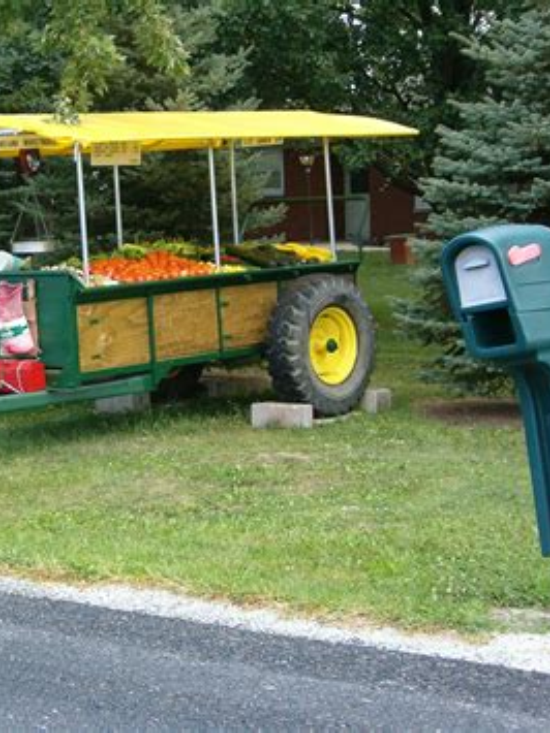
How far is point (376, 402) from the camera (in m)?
11.938
